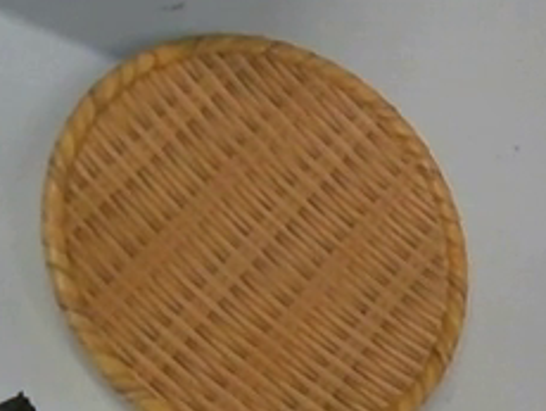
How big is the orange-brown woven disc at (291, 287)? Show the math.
True span: about 17.5 cm
Endpoints: (92, 87), (414, 410)
Span in the image = sqrt((414 - 92)^2 + (410 - 87)^2) = 456 px
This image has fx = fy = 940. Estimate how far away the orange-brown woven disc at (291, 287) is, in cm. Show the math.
Distance = focal length * true span / span in the image = 940 * 17.5 / 456 = 36.1 cm
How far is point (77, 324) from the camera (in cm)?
32.4
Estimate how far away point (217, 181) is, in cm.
36.7
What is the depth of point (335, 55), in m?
0.43
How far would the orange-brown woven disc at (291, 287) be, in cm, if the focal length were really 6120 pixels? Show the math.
Distance = focal length * true span / span in the image = 6120 * 17.5 / 456 = 234.9 cm
